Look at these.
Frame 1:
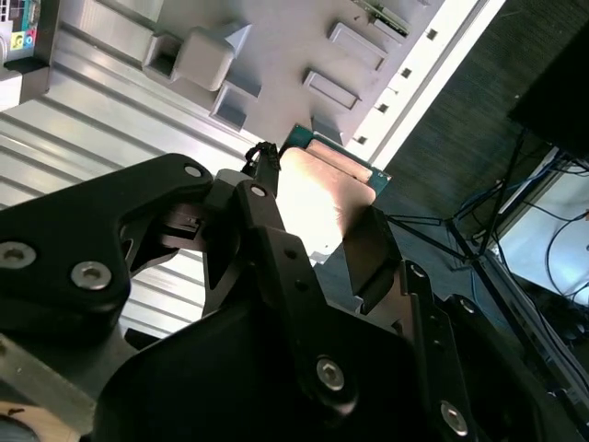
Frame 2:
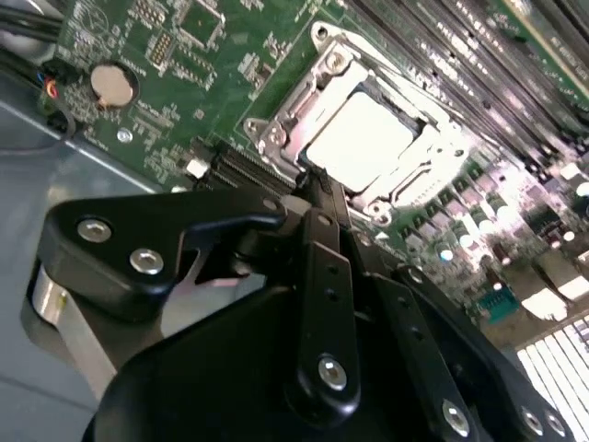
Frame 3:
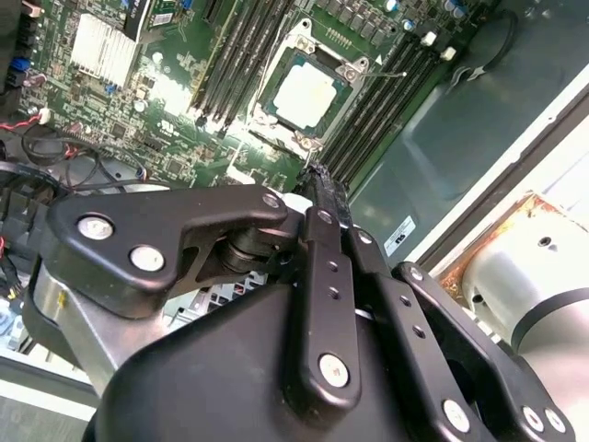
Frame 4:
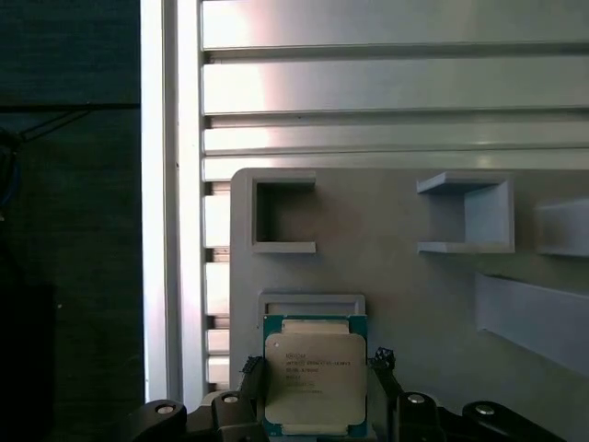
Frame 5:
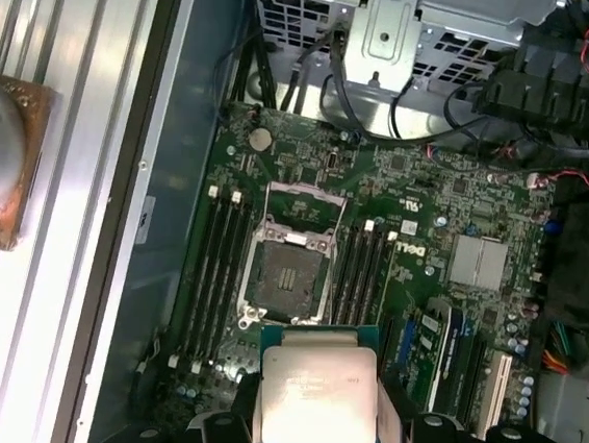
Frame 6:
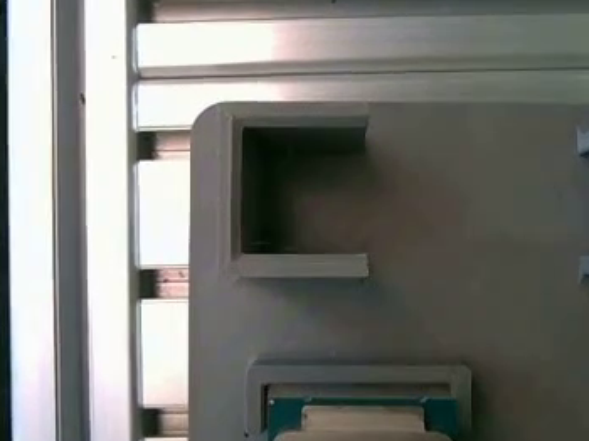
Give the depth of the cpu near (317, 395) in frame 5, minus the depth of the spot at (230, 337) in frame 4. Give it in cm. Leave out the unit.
-5.9
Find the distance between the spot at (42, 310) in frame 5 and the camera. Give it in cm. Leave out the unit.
38.5
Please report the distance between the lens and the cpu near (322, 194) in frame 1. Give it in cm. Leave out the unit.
15.2
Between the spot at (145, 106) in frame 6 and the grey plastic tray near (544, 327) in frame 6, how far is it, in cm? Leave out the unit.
12.9
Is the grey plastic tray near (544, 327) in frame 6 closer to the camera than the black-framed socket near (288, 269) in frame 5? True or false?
true
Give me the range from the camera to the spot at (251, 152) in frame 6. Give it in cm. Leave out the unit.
16.1
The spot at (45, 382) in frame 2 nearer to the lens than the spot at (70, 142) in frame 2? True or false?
true
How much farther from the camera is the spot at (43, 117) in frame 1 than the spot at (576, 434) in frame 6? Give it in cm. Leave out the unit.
20.6
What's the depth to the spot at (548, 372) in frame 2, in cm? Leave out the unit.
20.9
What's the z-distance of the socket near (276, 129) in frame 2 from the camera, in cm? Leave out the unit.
18.5
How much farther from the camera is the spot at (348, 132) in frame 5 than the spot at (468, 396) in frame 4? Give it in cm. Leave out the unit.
15.8
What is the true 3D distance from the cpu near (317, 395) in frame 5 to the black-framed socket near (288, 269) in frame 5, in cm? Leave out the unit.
21.3
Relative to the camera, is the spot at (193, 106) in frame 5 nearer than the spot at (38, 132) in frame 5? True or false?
true
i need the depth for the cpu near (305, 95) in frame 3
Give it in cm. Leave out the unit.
30.8
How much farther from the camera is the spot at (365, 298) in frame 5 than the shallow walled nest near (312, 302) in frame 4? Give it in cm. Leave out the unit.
16.3
